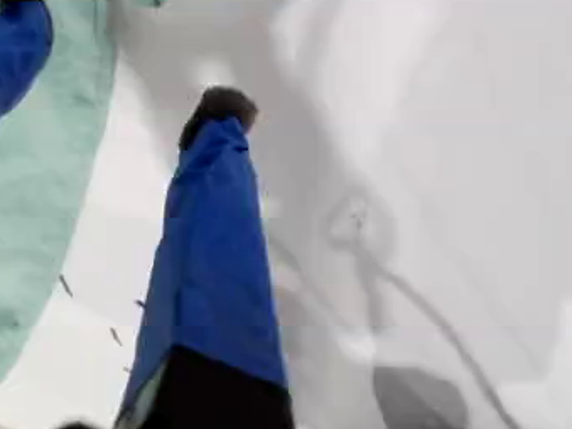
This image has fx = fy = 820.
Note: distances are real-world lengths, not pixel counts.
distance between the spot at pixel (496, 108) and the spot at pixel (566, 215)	4.0 cm
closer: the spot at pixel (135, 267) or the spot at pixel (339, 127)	the spot at pixel (339, 127)
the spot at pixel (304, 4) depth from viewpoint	25.7 cm
